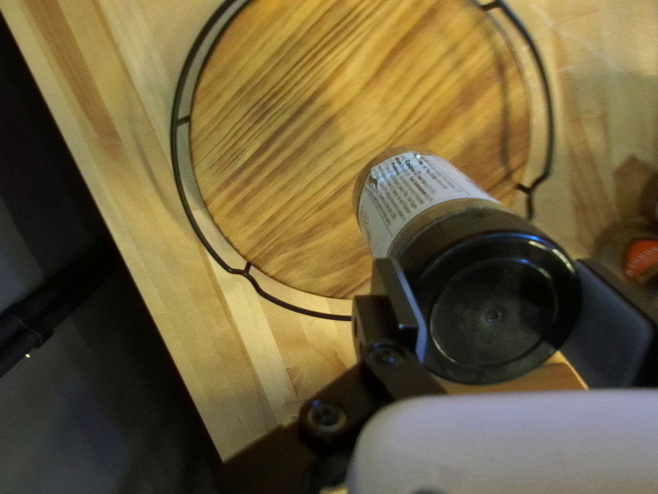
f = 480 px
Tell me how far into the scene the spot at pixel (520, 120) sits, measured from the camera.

The depth is 32.0 centimetres.

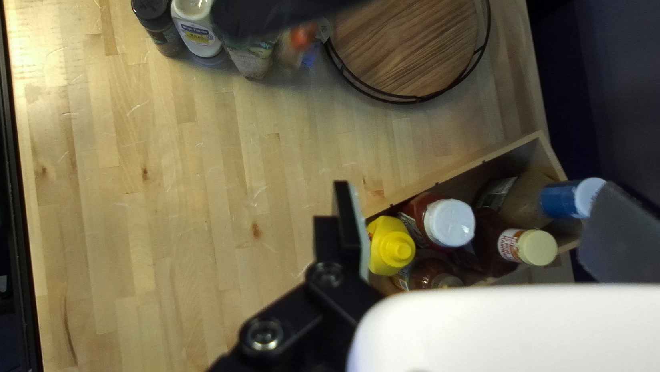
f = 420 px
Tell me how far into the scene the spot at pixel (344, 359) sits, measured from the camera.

The depth is 11.2 centimetres.

